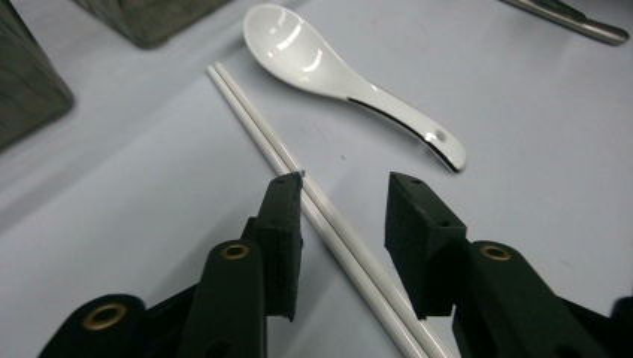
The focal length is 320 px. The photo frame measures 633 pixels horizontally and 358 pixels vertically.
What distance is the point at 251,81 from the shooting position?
0.17 metres

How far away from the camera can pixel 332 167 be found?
15.5 cm

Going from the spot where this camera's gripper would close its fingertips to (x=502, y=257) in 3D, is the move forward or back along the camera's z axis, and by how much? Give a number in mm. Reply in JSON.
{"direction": "back", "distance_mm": 48}

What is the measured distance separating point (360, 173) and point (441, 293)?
8.9cm

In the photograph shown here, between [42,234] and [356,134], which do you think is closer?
[42,234]

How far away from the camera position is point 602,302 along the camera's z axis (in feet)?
0.47

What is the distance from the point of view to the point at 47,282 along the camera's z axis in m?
0.12

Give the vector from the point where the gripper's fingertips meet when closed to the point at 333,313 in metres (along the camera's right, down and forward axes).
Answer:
(-0.004, 0.046, 0.012)

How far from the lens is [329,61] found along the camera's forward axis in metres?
0.18

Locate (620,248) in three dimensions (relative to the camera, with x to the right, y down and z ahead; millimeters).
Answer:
(149, 34, 157)

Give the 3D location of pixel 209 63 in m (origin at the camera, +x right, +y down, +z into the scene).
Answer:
(-0.057, -0.063, 0.175)

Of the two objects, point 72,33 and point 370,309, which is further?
point 72,33

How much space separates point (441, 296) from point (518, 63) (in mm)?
207

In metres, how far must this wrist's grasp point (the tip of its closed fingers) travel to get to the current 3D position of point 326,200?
0.04

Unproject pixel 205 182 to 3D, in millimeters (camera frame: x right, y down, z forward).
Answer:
(-48, 2, 142)

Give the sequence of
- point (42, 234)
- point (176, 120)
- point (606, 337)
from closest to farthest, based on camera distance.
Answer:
point (606, 337)
point (42, 234)
point (176, 120)

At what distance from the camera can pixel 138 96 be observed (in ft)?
0.52

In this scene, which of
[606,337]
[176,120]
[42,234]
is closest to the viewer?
[606,337]

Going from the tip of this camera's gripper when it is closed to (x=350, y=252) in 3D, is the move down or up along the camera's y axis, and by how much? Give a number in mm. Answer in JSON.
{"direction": "down", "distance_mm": 25}

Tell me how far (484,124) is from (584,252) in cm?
8.0

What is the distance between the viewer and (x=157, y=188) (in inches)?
5.43

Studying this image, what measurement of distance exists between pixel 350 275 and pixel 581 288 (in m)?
0.11

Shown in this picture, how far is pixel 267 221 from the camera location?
3.01 inches

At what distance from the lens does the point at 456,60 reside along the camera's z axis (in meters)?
0.21

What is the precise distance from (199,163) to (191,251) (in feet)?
0.13

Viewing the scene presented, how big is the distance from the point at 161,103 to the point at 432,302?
5.84 inches
